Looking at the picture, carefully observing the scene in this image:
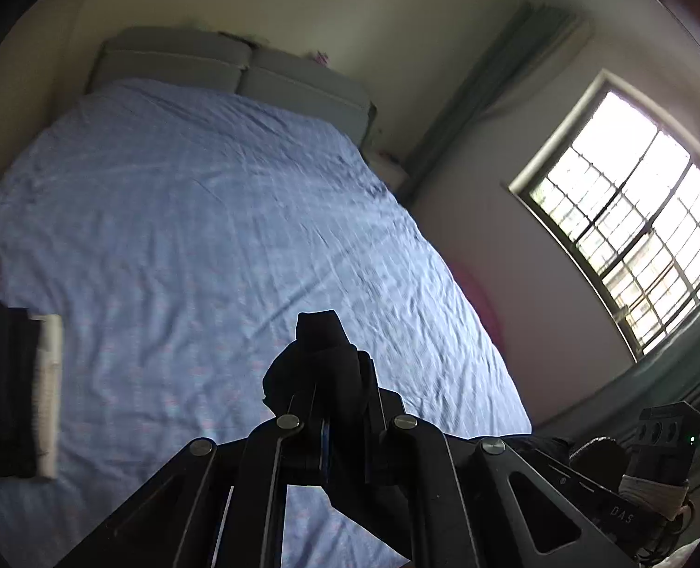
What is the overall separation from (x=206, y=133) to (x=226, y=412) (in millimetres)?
1024

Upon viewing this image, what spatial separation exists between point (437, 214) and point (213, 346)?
200.6 centimetres

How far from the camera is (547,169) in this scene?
1577 millimetres

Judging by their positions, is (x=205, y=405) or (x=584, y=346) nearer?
(x=205, y=405)

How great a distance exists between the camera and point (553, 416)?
4.269 ft

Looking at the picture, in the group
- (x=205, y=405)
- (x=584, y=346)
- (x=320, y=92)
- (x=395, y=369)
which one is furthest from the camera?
(x=320, y=92)

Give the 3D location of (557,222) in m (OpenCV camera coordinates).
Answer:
(1.466, -0.446, 1.598)

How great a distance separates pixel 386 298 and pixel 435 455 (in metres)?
0.736

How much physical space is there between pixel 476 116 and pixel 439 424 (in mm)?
2096

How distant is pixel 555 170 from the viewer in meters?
1.567

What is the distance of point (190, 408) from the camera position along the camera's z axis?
0.351 metres

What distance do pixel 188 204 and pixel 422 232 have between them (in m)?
1.889

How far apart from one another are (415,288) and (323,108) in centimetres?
131.7

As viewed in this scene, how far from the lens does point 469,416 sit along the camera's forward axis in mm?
643

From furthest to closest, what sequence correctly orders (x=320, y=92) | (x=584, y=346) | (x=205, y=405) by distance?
(x=320, y=92), (x=584, y=346), (x=205, y=405)

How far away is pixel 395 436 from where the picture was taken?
74 mm

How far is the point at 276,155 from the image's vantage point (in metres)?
1.048

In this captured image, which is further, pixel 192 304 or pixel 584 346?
pixel 584 346

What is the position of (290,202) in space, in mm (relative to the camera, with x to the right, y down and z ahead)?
(-187, -256, 861)

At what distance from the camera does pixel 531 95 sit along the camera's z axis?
4.640 ft

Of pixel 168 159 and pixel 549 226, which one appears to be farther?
pixel 549 226

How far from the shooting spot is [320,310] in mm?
633

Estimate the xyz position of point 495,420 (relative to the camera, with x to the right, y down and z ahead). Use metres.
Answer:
(0.421, 0.390, 0.678)
